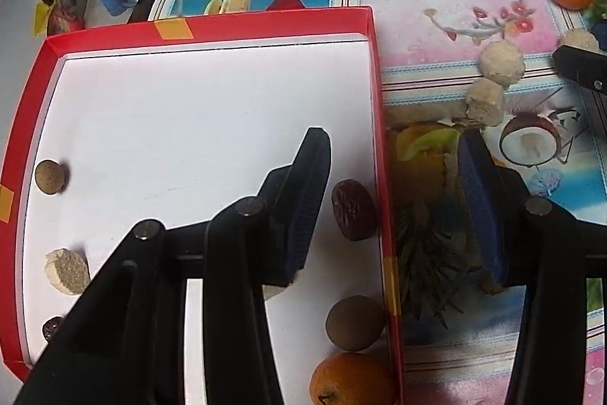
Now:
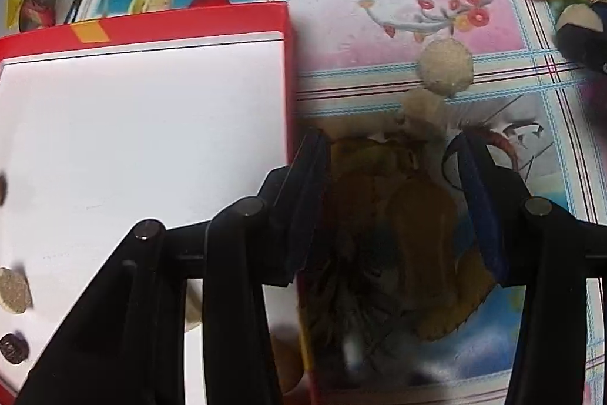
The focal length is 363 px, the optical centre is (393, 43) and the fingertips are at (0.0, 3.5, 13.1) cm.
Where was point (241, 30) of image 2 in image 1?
[327, 31]
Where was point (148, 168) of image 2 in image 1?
[232, 153]
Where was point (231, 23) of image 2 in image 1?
[317, 24]
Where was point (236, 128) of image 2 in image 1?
[324, 115]
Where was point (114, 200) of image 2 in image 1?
[193, 184]
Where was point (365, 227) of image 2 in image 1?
[437, 196]
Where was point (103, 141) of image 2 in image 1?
[183, 129]
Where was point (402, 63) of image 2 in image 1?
[463, 61]
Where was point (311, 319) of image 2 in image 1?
[395, 274]
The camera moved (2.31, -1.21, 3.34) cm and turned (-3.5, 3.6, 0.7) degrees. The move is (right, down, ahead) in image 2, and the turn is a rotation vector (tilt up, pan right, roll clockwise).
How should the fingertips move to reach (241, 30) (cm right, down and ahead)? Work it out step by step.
Match in image 1: (327, 31)
Lens distortion: too large to triangulate
Depth by eye ≈ 16.9 cm
Right of the camera ≈ -7.5 cm
Down from the camera ≈ -0.6 cm
From the fingertips = (right, down, depth) − fingertips = (-7.5, -0.6, 16.9) − (0.0, 3.5, 13.1) = (-7.5, -4.1, 3.8) cm
Between the fingers? no
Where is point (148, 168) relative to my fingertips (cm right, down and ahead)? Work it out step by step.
Match in image 1: (232, 153)
Lens distortion: too large to triangulate
Depth by eye ≈ 13.6 cm
Right of the camera ≈ -11.7 cm
Down from the camera ≈ 5.9 cm
From the fingertips = (right, down, depth) − fingertips = (-11.7, 5.9, 13.6) − (0.0, 3.5, 13.1) = (-11.7, 2.4, 0.5) cm
Between the fingers? no
